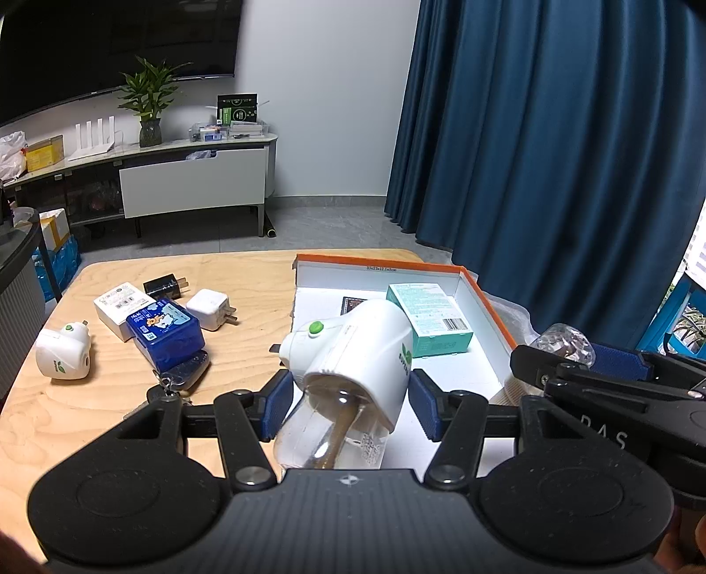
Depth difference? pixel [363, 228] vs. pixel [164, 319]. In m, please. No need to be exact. ~1.4 m.
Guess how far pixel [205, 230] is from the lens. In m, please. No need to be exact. ~1.4 m.
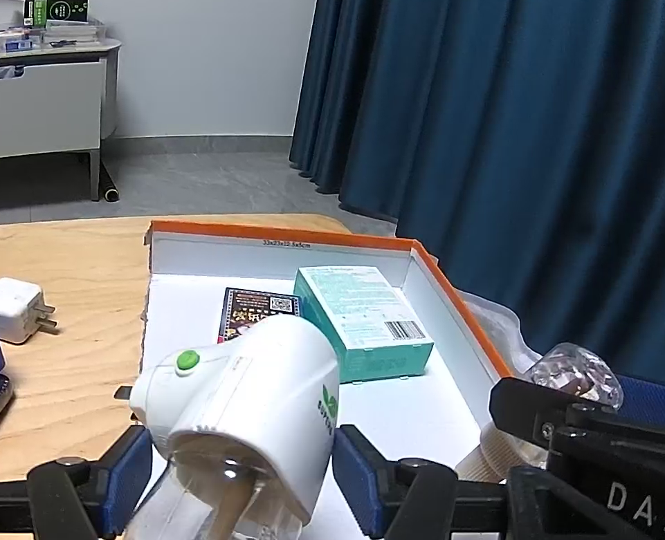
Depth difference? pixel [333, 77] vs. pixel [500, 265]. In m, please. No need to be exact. ~0.4 m.
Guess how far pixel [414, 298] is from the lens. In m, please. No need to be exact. ~0.4 m.
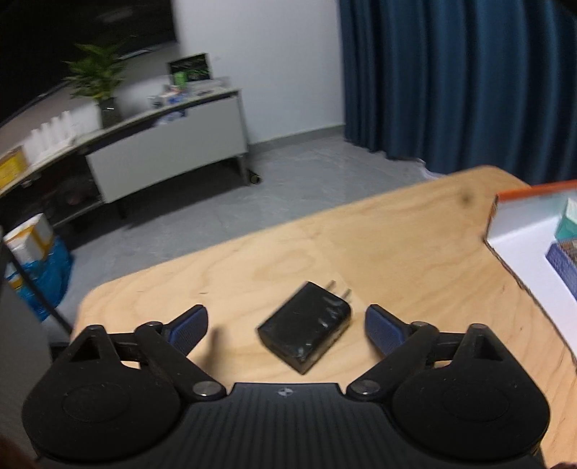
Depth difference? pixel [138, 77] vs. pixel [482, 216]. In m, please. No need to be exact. ~0.7 m.
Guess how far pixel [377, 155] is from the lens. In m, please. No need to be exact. ~1.4 m.
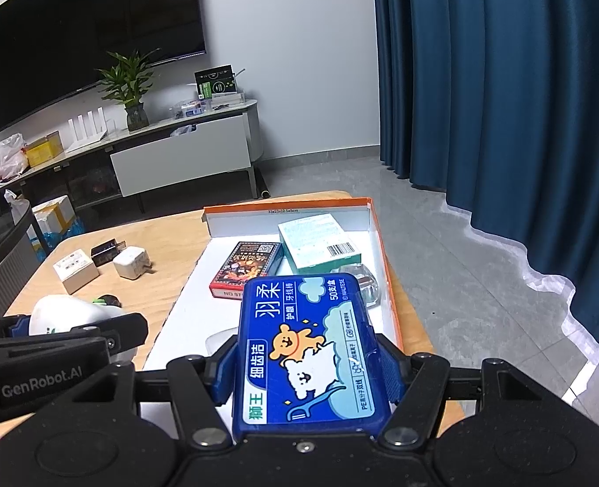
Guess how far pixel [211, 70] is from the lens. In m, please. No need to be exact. ~1.4 m.
